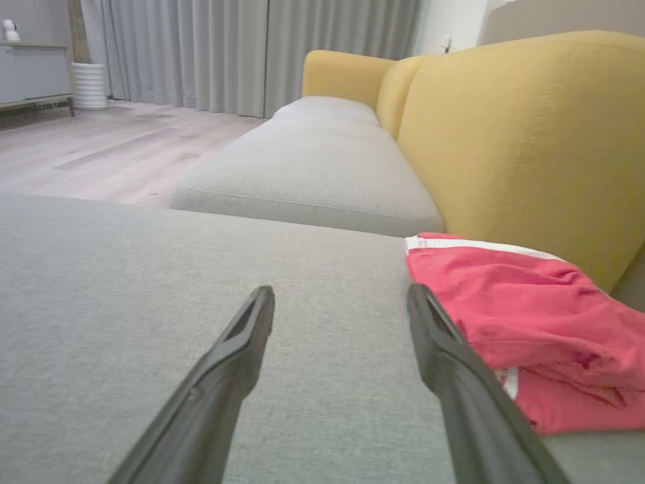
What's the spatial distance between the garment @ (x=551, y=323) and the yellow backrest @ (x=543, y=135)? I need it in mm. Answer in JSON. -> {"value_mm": 399}
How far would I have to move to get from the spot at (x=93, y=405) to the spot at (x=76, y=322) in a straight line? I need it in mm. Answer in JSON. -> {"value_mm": 77}
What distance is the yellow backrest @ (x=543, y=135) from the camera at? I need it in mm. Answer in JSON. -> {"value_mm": 498}
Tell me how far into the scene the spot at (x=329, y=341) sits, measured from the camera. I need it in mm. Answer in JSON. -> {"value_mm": 245}
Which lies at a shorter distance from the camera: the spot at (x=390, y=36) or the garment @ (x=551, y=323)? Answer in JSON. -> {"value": "garment @ (x=551, y=323)"}
